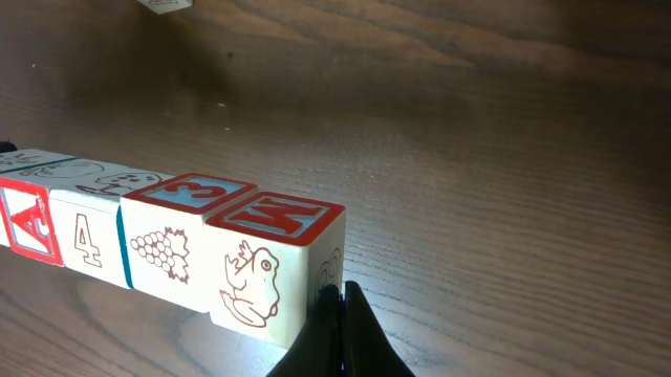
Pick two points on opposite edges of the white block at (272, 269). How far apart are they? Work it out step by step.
Real size ≈ 4.2 cm
Opposite edges: (269, 341), (277, 194)
Size in pixels = √((277 − 269)² + (341 − 194)²) = 147 px
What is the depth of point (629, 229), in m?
0.189
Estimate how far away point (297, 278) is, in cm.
7.8
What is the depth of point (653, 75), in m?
0.186
